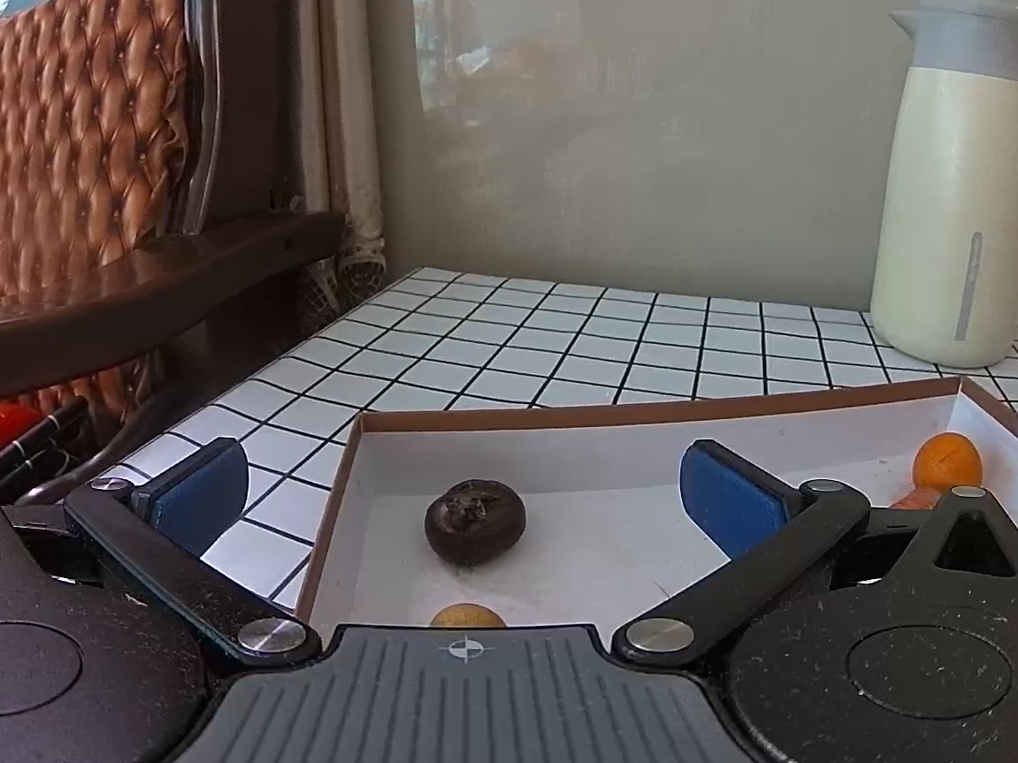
1. From this photo, how wide is the dark fruit at x=474, y=522? (in cm)
4.3
2. So which is further, the jug or the dark fruit at x=474, y=522?
jug
3. depth from camera for the small orange fruit at x=945, y=462
(in cm)
24.3
4. Give me the depth of the box. (in cm)
26.7
